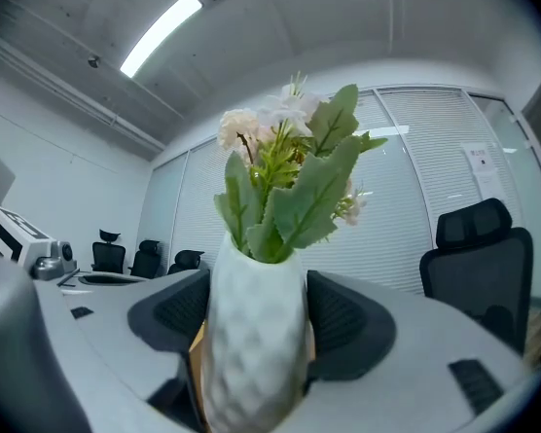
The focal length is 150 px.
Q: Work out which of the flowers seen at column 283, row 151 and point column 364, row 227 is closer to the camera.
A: the flowers seen at column 283, row 151
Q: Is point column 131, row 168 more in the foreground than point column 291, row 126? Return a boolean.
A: false
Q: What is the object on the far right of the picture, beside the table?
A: It is a black office chair with a headrest.
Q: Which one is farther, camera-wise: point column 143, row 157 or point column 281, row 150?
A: point column 143, row 157
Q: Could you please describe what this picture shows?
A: A white textured vase of pale flowers and green leaves stands between the dark jaws of a gripper in an office with black chairs and blinds in the background.
